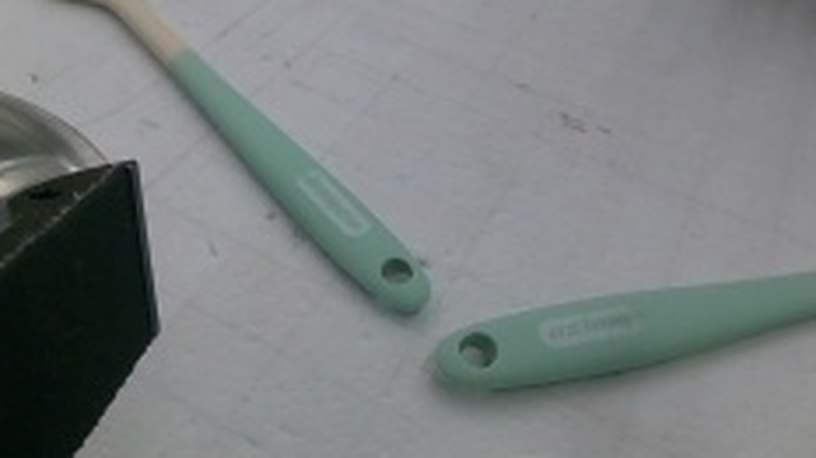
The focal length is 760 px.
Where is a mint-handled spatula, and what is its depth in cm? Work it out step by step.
Position in the image: (614, 333)
Opposite edges: (654, 290), (665, 359)
Apparent size = √((665 − 654)² + (359 − 290)²) = 70 px
Real size ≈ 1.6 cm
Depth = focal length × real size / apparent size = 760 × 1.6 / 70 = 17.4 cm
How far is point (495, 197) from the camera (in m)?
0.206
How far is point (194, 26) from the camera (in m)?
0.246
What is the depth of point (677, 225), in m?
0.208
